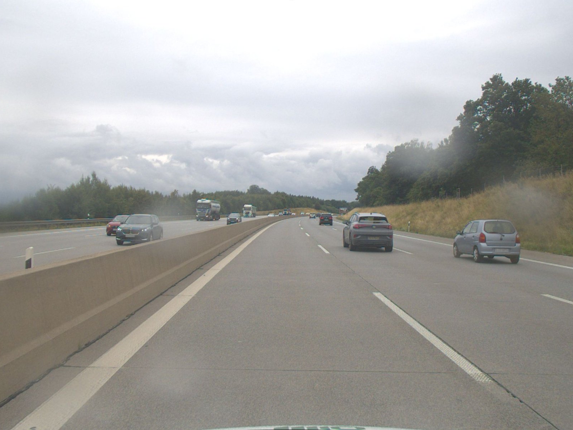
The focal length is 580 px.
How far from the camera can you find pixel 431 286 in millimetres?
12696

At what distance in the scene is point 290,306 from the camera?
9586 mm

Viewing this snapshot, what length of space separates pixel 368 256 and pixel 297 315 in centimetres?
1329

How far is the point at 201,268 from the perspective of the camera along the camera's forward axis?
51.7 ft

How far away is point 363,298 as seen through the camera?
10709 millimetres

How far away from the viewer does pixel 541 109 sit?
6879cm

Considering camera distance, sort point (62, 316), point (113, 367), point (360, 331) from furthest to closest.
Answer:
point (360, 331) → point (62, 316) → point (113, 367)

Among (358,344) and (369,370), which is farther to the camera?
(358,344)

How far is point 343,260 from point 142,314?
1149 cm

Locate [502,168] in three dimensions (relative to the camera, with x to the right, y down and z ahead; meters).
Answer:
(28.83, -5.87, 77.14)

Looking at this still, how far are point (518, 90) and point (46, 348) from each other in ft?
272

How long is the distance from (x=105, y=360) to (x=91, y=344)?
661mm

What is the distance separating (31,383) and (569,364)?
534 cm

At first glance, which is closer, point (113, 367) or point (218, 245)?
point (113, 367)

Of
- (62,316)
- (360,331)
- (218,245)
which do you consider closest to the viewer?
(62,316)

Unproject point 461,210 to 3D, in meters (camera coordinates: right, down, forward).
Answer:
(18.40, -0.41, 60.78)

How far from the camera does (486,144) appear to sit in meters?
76.8

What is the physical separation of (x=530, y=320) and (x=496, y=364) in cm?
319

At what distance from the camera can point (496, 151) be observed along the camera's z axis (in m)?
75.4

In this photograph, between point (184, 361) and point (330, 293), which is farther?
point (330, 293)

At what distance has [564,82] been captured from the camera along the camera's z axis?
214ft

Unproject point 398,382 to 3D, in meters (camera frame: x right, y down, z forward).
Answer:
(1.02, 1.46, 5.28)

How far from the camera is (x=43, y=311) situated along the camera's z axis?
5.55 meters
